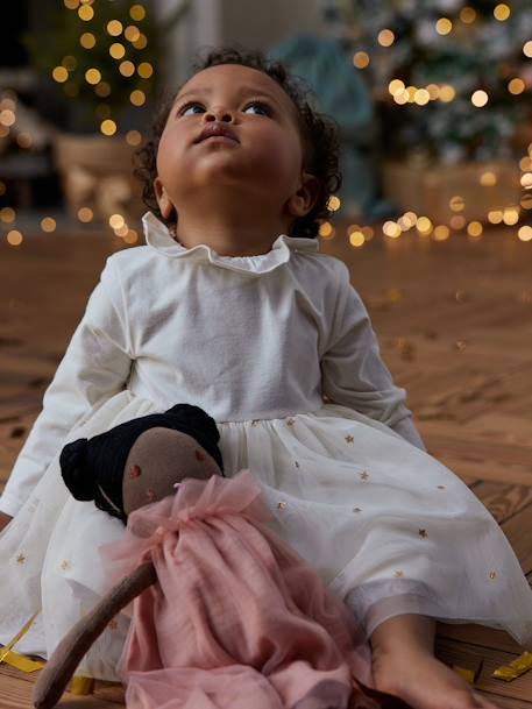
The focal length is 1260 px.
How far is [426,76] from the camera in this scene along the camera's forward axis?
476 cm

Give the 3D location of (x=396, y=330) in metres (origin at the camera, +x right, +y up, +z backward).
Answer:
(0.26, 0.05, -2.51)

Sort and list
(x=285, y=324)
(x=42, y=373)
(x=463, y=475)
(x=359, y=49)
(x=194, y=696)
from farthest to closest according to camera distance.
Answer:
(x=359, y=49), (x=42, y=373), (x=463, y=475), (x=285, y=324), (x=194, y=696)

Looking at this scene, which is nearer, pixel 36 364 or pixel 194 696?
pixel 194 696

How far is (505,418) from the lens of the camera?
5.82 feet

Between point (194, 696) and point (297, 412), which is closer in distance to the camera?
point (194, 696)

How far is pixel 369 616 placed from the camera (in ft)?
3.03

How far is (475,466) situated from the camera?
152cm

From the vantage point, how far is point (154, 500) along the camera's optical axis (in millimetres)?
929

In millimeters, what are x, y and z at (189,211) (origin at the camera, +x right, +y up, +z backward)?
(-67, 124, -1089)

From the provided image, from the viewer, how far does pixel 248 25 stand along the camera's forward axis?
17.3ft

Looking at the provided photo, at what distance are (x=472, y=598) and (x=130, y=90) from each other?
4.15m

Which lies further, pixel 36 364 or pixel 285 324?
pixel 36 364

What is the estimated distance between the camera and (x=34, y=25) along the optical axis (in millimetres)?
5574

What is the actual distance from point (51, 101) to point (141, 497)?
4868mm

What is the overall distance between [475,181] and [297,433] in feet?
11.6

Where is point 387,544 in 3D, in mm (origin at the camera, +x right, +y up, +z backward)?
(92, -144, -957)

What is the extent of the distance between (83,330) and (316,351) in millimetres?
202

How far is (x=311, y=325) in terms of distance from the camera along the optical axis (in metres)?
1.09

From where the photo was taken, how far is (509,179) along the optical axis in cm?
441

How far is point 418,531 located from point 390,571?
49 mm

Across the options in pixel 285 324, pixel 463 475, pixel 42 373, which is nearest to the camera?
pixel 285 324

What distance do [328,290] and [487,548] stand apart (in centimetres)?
27
